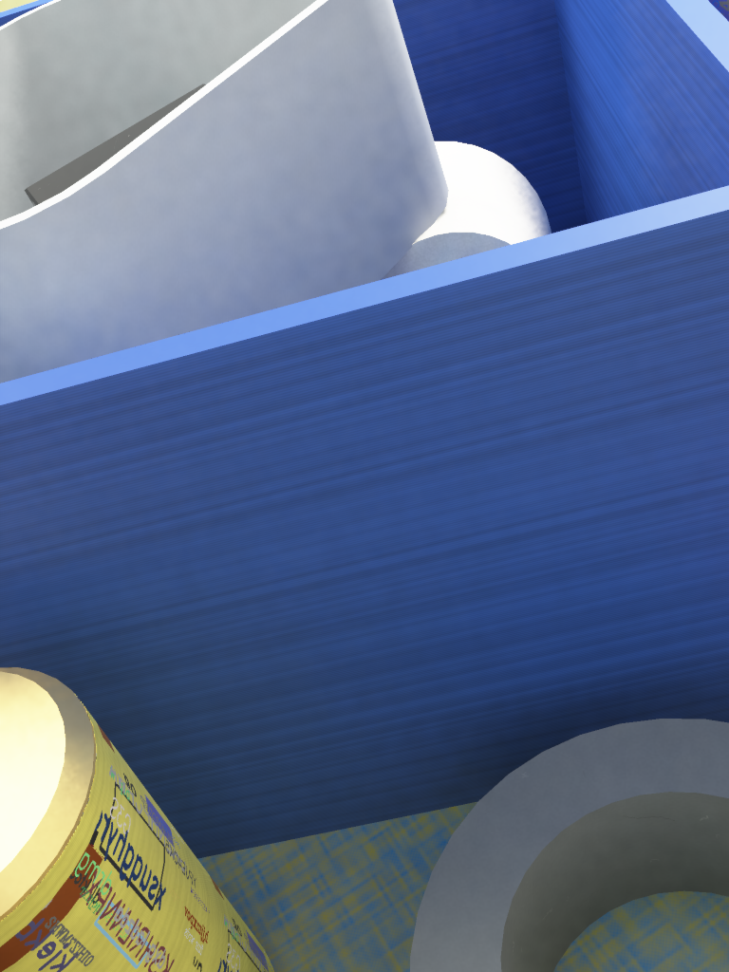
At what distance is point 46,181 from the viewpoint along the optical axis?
303 mm

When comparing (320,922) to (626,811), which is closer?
(626,811)

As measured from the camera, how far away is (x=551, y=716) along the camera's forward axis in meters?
0.28

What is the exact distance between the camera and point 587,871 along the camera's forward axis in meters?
0.26

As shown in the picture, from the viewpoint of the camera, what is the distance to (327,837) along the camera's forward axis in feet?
1.03

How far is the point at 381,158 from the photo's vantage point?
0.30m

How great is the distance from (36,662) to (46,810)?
70 mm

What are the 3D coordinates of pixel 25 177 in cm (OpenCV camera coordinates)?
(-12.8, -11.6, 40.1)

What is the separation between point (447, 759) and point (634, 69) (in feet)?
0.69

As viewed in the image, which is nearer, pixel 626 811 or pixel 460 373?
pixel 460 373

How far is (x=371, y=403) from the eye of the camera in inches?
8.41

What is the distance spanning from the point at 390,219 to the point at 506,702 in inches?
5.58

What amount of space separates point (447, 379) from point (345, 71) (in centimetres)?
11.9

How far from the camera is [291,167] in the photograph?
10.89 inches

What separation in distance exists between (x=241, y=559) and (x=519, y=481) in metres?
0.06

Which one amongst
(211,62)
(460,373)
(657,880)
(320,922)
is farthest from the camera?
(211,62)

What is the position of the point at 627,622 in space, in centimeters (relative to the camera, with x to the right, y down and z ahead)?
(6.5, 3.3, 26.2)

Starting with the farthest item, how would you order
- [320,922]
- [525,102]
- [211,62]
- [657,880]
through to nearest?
1. [525,102]
2. [211,62]
3. [320,922]
4. [657,880]

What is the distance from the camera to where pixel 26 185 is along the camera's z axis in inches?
15.82

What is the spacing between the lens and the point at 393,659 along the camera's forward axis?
0.27 metres

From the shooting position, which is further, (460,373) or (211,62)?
(211,62)

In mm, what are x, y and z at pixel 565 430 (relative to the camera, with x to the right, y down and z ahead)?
(42, -12, 221)

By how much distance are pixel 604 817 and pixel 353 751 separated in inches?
2.84
